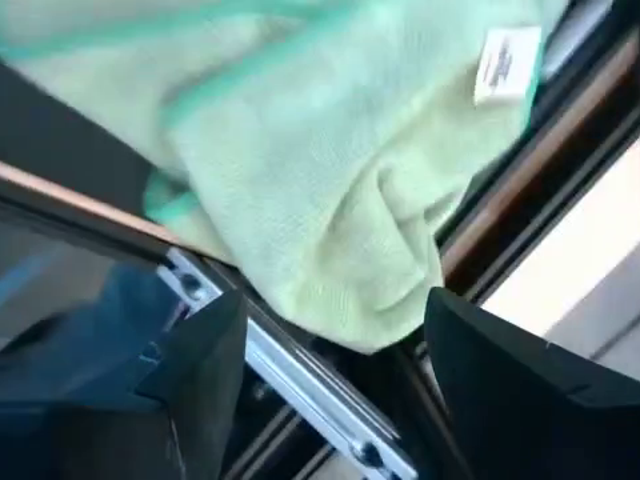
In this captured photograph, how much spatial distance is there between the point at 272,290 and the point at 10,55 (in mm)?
125

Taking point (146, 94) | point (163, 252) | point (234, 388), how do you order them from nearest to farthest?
point (234, 388) → point (146, 94) → point (163, 252)

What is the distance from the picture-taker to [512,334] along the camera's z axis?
0.266 feet

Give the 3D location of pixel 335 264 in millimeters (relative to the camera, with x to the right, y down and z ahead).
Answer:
(6, 11, 189)

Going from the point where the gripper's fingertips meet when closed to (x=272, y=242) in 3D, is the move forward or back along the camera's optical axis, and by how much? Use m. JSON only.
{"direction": "forward", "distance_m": 0.063}

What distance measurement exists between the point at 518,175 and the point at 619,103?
0.206ft

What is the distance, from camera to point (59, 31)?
0.141 metres

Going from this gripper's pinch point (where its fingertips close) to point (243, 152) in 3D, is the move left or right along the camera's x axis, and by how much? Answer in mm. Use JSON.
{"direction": "left", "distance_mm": 36}

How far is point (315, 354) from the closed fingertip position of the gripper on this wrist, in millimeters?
114

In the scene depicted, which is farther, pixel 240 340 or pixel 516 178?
pixel 516 178

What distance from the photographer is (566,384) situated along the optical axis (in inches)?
2.49

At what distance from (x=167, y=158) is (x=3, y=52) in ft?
0.207

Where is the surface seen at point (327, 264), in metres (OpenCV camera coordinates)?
(0.003, 0.011, 0.188)

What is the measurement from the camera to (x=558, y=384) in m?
0.063

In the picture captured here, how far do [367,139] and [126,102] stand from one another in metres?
0.092

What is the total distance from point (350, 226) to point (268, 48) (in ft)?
0.249

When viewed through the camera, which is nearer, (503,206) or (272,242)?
(272,242)

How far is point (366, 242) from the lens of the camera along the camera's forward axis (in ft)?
0.617

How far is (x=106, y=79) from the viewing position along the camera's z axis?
0.499 feet

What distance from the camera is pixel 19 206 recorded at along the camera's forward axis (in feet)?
0.589

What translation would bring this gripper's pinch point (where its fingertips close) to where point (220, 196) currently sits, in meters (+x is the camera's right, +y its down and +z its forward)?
(-0.045, -0.035, 0.057)

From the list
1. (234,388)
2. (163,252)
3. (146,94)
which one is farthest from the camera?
(163,252)

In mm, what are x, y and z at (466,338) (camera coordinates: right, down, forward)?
(28, 19, 86)

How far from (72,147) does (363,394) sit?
0.172 meters

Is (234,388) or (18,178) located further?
(18,178)

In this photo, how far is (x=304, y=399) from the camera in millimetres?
208

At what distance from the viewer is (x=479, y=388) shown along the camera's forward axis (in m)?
0.082
